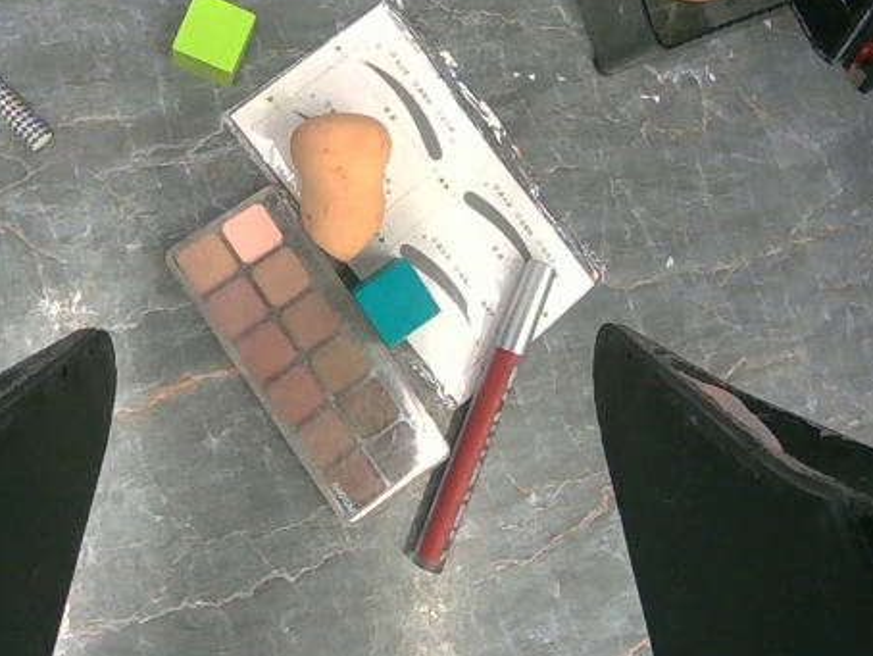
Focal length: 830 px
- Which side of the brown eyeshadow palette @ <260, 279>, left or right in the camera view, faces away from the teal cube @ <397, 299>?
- Left.
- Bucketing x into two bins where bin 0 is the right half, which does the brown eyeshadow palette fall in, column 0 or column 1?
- Column 1.
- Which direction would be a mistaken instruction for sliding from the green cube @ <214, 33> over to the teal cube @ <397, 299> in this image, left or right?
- Left.
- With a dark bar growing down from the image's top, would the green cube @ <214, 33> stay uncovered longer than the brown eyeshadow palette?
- No.
